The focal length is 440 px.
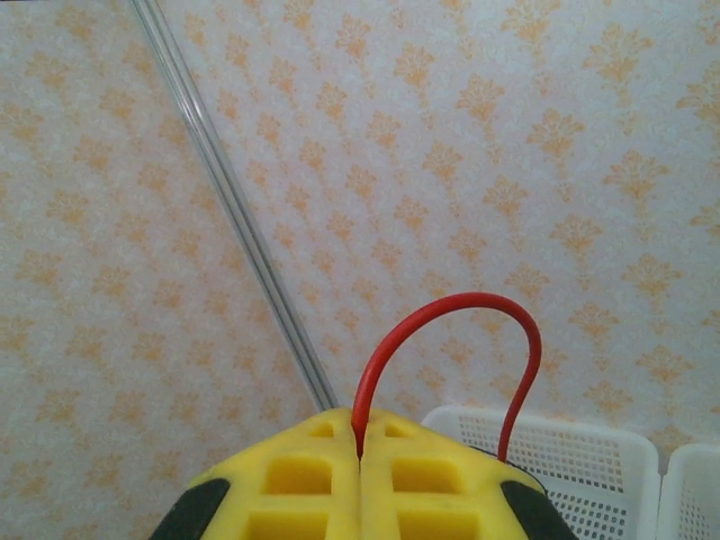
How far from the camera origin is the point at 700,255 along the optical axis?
1.510 ft

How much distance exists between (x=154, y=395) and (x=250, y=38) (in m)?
0.584

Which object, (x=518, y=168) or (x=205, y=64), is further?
(x=205, y=64)

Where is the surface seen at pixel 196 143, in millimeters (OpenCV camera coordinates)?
(-304, -222, 791)

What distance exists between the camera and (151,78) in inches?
29.27

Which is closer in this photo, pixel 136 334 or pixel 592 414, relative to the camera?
pixel 592 414

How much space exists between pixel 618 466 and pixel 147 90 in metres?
0.935

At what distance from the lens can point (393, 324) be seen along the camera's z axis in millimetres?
776

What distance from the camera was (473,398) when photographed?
75.0cm

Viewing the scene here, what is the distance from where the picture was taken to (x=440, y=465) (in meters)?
0.070

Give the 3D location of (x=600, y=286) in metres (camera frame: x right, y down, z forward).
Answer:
(0.289, 0.025, 0.537)

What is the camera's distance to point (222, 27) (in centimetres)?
68.2

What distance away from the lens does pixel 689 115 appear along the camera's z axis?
1.353 ft

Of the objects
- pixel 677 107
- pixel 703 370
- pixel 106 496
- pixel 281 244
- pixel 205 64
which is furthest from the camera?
pixel 281 244

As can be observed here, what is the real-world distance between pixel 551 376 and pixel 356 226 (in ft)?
1.223

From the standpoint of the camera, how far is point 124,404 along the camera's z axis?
678mm

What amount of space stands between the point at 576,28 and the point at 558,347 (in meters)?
0.395

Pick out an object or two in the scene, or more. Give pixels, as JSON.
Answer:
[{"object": "thin red cable", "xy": [447, 304]}]
